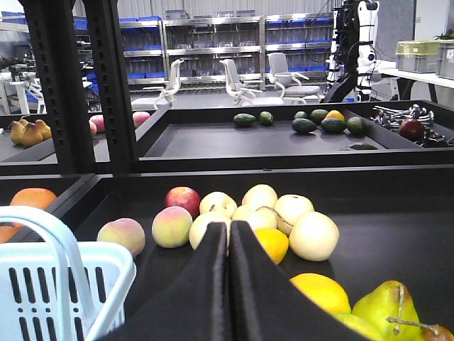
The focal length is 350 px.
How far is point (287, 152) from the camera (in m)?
1.144
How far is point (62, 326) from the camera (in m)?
0.260
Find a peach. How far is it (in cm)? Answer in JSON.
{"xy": [123, 231], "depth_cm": 59.9}
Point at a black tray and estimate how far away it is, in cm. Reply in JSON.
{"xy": [391, 212], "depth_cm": 74.4}
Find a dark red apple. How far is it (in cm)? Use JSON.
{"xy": [412, 129], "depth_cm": 116.8}
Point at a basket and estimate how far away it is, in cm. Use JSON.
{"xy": [50, 301], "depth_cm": 40.1}
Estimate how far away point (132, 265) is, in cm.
35.1
